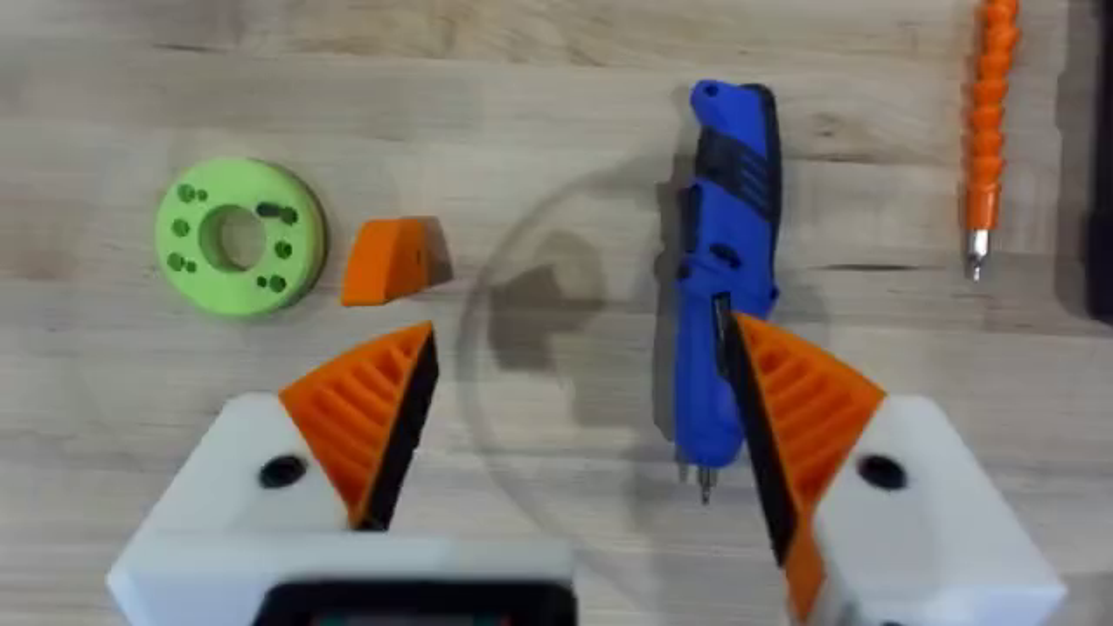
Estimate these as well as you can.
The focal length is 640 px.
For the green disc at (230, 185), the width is 9.1 cm.
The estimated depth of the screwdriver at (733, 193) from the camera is 32.8 cm.
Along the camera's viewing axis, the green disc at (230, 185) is 34.9 cm out.
